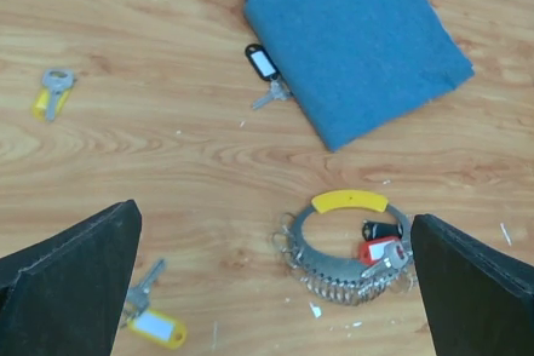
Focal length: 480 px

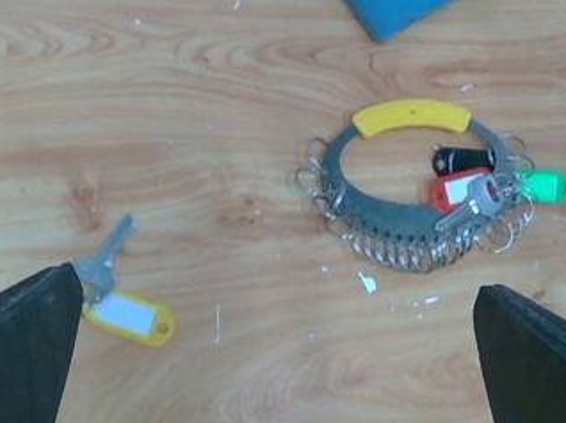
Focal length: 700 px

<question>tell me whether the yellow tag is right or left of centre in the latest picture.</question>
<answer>Left.</answer>
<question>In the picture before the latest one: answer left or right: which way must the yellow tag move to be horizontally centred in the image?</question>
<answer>Right.</answer>
